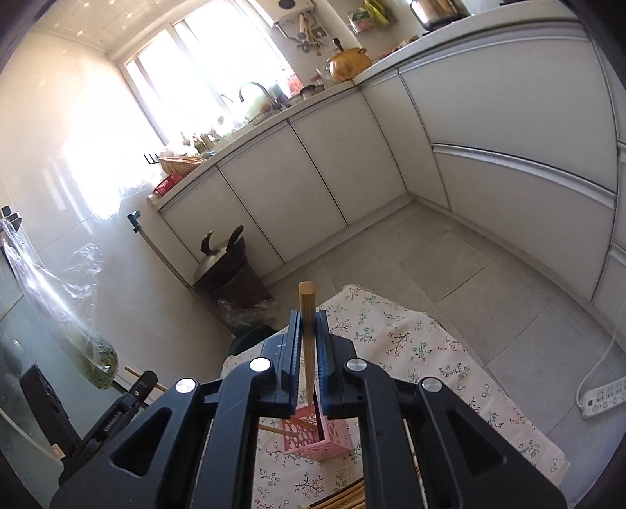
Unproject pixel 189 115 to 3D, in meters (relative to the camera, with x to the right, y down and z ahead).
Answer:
(-0.884, -1.058, 1.388)

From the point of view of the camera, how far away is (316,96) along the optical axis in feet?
3.097

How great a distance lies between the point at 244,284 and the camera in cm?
107.2

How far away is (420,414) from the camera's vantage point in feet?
0.202

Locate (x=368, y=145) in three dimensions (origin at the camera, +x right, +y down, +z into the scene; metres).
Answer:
(0.304, -0.575, 1.104)

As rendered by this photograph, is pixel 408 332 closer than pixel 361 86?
Yes

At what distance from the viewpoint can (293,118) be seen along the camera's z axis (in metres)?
0.995

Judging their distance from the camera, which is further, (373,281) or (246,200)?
(246,200)

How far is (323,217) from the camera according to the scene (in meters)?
1.251

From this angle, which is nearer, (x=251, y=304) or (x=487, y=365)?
(x=487, y=365)

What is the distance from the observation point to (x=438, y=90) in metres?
0.520

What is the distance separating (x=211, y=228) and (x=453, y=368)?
117.7cm

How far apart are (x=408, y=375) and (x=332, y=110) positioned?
3.670ft

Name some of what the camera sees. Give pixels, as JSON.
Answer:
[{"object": "power strip", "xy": [603, 396]}]

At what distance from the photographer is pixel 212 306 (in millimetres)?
1072

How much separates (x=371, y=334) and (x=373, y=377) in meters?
0.419

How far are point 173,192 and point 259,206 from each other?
45.5cm

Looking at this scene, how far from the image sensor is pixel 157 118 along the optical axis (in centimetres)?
135.5
